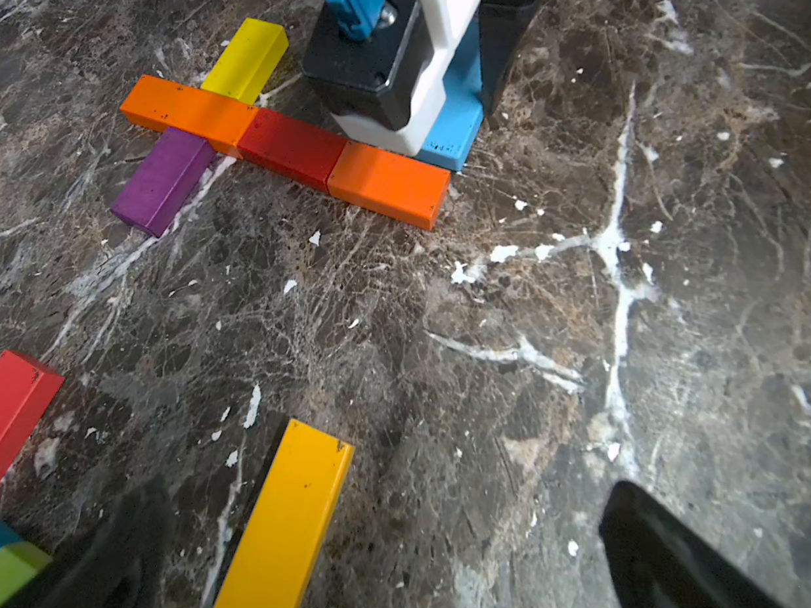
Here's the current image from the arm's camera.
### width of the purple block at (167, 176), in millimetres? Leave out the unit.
32

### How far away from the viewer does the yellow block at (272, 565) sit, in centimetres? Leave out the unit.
17

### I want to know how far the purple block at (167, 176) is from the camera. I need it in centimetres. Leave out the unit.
25

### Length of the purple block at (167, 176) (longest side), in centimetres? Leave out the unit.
6

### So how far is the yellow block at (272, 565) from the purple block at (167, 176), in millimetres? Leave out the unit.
191

